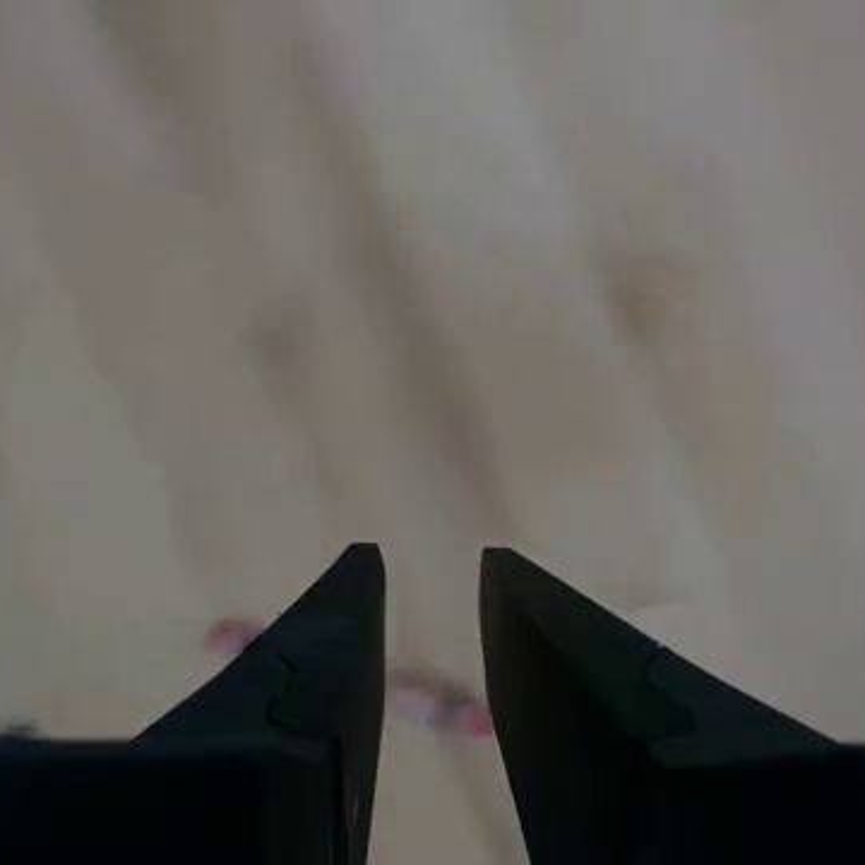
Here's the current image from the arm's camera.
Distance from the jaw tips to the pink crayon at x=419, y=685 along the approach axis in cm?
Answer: 9.0 centimeters
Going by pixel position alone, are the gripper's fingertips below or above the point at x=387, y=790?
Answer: Above
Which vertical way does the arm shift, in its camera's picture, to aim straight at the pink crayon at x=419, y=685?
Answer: Down
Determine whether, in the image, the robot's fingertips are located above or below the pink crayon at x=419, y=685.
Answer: Above
